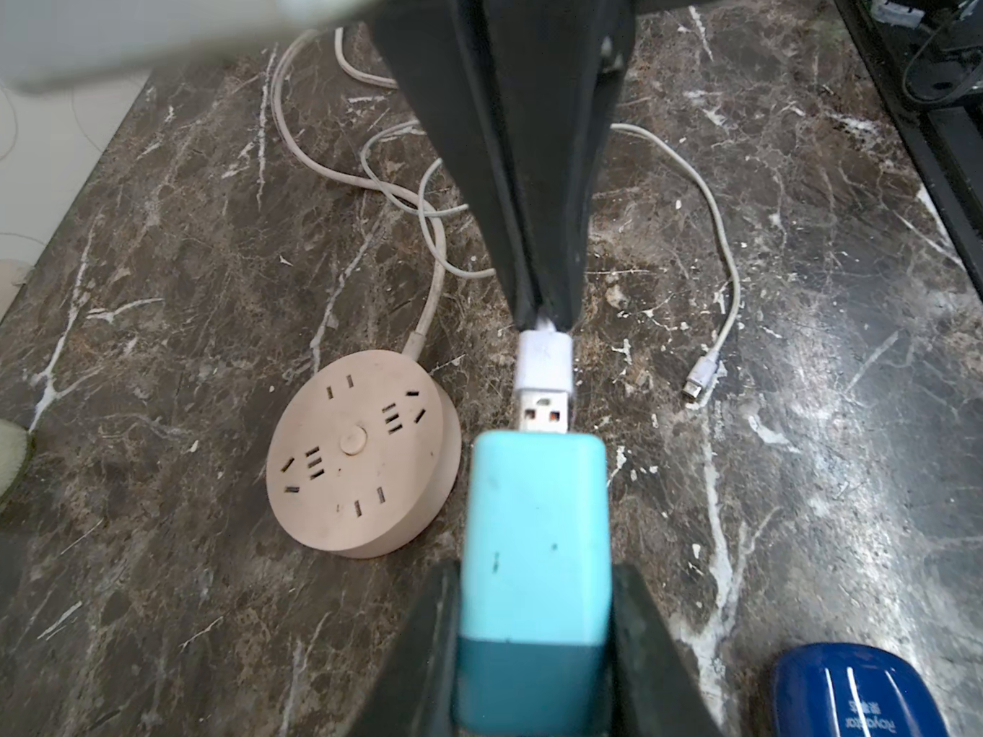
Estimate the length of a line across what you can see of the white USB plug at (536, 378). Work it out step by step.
Physical span ≈ 1.5 cm
Opposite edges: (514, 378), (572, 378)
Span in pixels = 572 − 514 = 58 px
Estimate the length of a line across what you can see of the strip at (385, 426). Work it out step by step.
Physical span ≈ 10.1 cm
Opposite edges: (330, 363), (447, 499)
Span in pixels = √((447 − 330)² + (499 − 363)²) = 179 px
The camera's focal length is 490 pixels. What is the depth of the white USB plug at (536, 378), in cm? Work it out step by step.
Depth = focal length × physical span ÷ span in pixels = 490 × 1.5 ÷ 58 = 12.7 cm
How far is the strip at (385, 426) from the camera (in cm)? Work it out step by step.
Depth = focal length × physical span ÷ span in pixels = 490 × 10.1 ÷ 179 = 27.6 cm
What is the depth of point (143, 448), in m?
0.320
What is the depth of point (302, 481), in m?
0.253
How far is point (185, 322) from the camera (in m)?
0.367
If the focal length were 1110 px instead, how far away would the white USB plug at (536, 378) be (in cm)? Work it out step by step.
Depth = focal length × physical span ÷ span in pixels = 1110 × 1.5 ÷ 58 = 28.7 cm
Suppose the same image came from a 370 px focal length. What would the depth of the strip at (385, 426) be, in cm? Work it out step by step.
Depth = focal length × physical span ÷ span in pixels = 370 × 10.1 ÷ 179 = 20.9 cm
